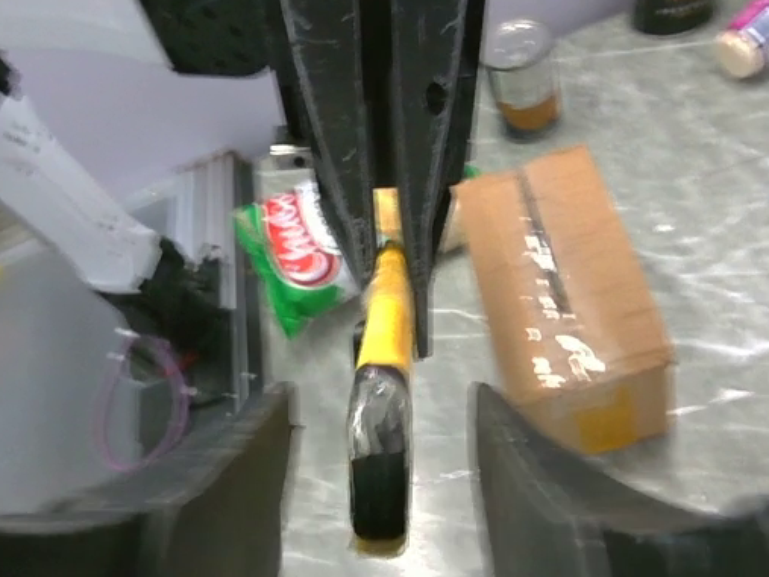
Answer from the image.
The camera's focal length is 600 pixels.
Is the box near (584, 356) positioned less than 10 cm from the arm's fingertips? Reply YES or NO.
NO
